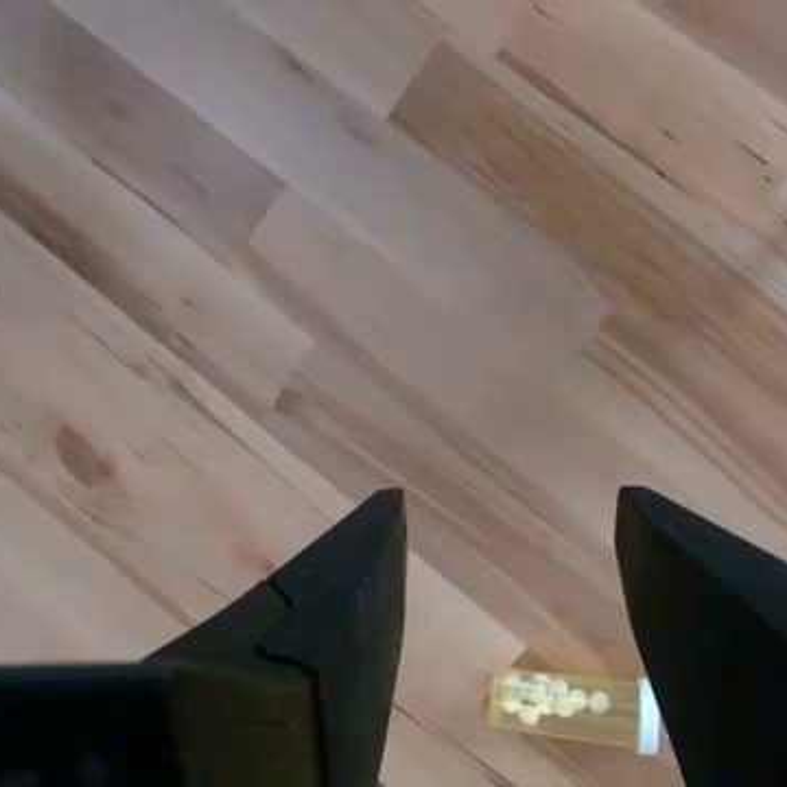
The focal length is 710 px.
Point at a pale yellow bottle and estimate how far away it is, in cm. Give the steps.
Position in the image: (584, 709)
Edge pixels: (572, 739), (577, 675)
Size in pixels = sqrt((577 - 572)^2 + (739 - 675)^2) = 64 px
Actual size: about 2.7 cm
Depth = focal length * actual size / size in pixels = 710 * 2.7 / 64 = 30.0 cm
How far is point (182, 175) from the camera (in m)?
0.298
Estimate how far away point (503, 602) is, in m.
0.285
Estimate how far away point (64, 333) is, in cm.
31.2
